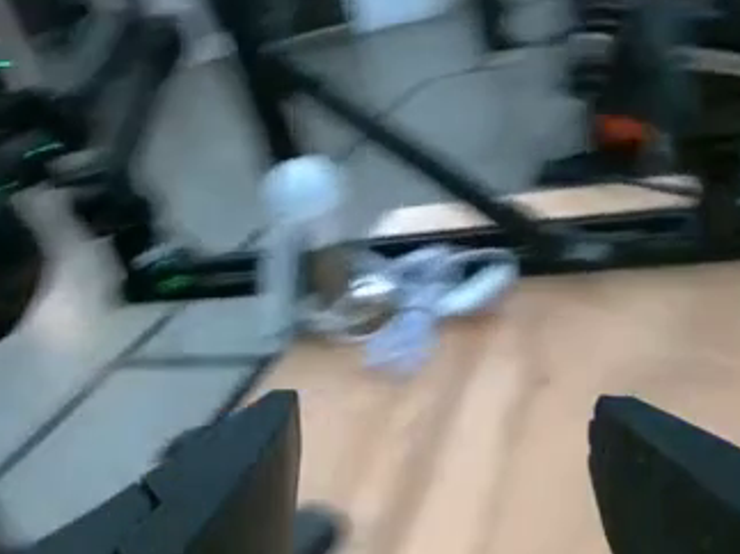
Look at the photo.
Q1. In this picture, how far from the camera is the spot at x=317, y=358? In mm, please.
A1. The spot at x=317, y=358 sits 629 mm from the camera.

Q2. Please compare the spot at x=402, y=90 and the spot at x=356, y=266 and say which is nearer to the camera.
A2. In this photo, of the spot at x=402, y=90 and the spot at x=356, y=266, the one closer to the camera is the spot at x=356, y=266.

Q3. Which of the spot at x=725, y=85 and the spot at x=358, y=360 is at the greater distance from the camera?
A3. Between the spot at x=725, y=85 and the spot at x=358, y=360, the more distant from the lens is the spot at x=358, y=360.

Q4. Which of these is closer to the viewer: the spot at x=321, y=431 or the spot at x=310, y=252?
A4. Weighing the spot at x=321, y=431 against the spot at x=310, y=252 for camera distance, the nearer is the spot at x=321, y=431.

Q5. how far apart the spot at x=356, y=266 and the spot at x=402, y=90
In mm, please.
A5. Between the spot at x=356, y=266 and the spot at x=402, y=90, the distance is 3762 mm.

